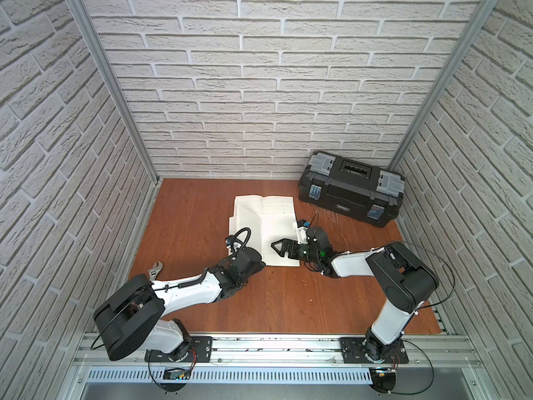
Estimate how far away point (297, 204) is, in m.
1.136
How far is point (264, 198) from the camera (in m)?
1.141
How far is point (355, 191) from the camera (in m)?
0.959
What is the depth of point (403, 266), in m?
0.556
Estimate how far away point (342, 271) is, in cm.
68.4
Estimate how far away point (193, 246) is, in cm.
98.7
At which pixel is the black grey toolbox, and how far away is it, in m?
(369, 195), 0.946 m
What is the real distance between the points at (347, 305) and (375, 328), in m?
0.202
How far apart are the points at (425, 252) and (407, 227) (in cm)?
15.2
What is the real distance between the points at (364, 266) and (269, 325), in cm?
40.6
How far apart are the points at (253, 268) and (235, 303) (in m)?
0.250
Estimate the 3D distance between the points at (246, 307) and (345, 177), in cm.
64.2
